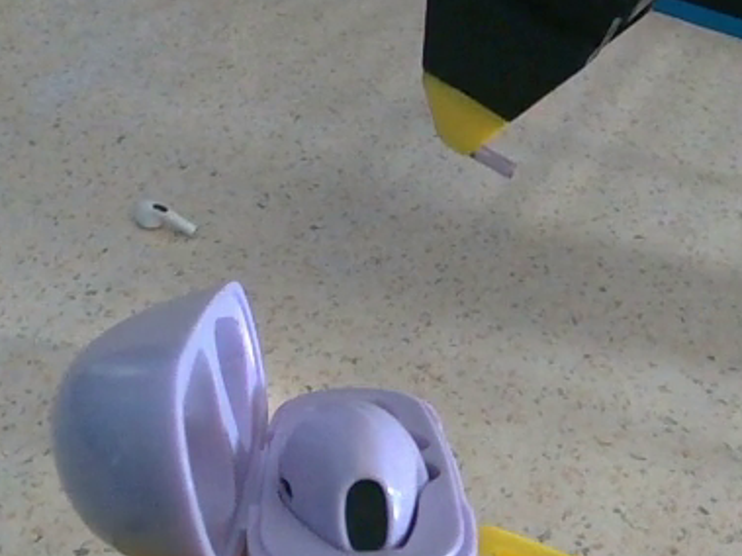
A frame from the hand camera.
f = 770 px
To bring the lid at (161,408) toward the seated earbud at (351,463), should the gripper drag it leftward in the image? no
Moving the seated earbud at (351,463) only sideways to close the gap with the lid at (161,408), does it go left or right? left
